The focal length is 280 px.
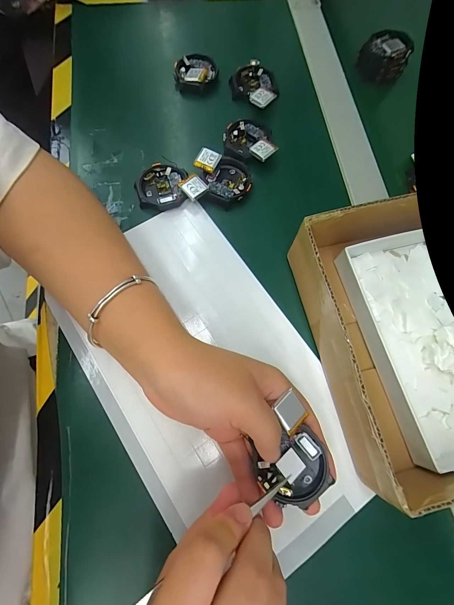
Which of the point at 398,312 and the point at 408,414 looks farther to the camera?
the point at 398,312

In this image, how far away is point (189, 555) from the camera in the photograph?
0.132 meters

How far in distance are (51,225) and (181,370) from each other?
0.137 metres

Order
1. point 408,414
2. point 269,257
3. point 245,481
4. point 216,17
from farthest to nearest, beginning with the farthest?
point 216,17 → point 269,257 → point 408,414 → point 245,481

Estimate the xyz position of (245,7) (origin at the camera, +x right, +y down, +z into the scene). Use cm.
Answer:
(2.6, -40.6, 39.1)

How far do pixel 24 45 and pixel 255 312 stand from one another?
57.3cm

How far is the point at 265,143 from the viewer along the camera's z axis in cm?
28.8

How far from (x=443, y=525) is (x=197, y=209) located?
332 millimetres

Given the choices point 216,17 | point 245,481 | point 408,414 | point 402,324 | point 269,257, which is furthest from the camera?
point 216,17

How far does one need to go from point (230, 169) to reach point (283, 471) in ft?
0.890

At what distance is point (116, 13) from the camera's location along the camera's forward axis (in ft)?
1.228

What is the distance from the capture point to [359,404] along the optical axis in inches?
7.43

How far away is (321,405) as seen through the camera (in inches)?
9.12

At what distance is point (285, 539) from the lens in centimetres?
20.7

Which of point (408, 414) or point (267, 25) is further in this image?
point (267, 25)

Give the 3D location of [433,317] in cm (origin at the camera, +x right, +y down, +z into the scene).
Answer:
(17.9, 1.3, 24.6)

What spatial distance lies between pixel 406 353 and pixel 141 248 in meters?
0.250

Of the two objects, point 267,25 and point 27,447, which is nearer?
point 27,447

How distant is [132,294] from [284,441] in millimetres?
145

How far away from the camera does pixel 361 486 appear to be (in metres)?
0.219

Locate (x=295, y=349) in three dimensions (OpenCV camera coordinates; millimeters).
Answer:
(59, 41, 245)

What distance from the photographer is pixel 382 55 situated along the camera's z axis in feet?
1.083

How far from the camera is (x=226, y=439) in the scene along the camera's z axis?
209mm
